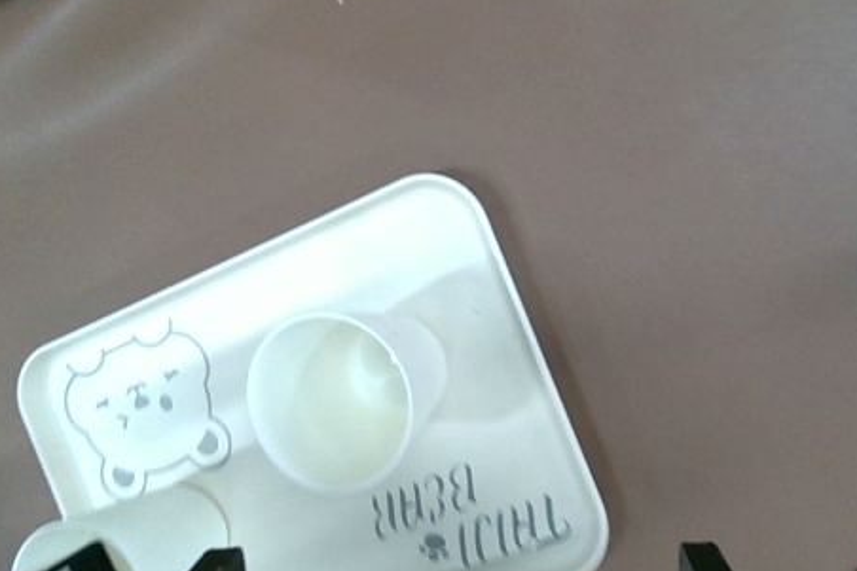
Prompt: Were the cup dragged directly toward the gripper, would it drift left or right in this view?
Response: Right

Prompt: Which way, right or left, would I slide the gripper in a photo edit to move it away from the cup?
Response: Right

